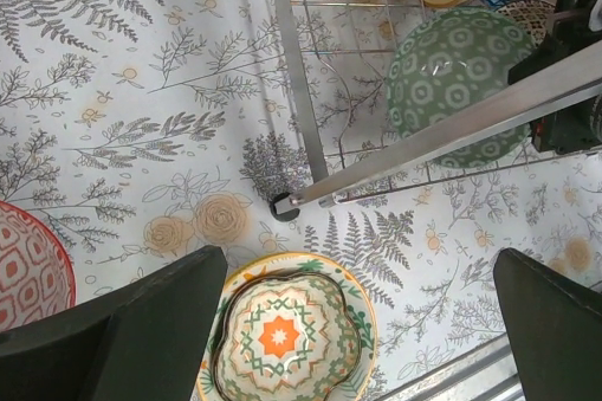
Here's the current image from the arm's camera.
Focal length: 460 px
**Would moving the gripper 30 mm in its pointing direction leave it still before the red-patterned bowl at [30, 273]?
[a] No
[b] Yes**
[b]

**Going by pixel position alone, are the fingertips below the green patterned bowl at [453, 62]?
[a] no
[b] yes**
[b]

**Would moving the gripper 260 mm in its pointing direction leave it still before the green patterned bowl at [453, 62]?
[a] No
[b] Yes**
[a]

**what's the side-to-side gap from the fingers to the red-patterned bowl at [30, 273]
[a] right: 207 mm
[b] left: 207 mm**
[b]

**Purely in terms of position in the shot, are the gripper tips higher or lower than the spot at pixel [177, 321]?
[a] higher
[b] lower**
[a]

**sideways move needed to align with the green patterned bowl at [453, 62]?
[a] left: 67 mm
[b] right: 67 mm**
[b]

